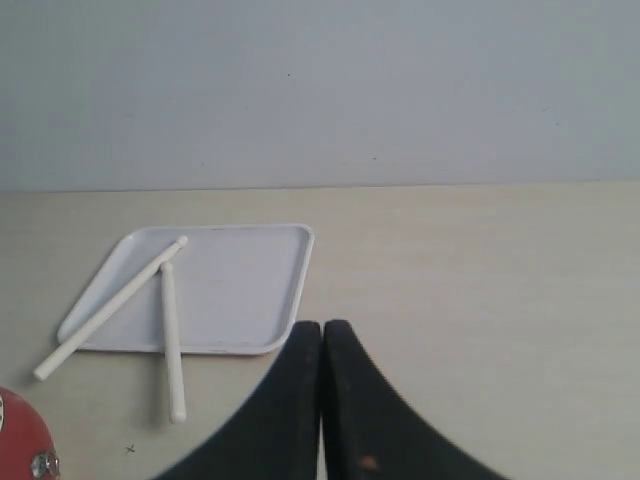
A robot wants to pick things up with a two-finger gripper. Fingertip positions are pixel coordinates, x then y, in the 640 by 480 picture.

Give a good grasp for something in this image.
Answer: [[94, 307], [128, 317]]

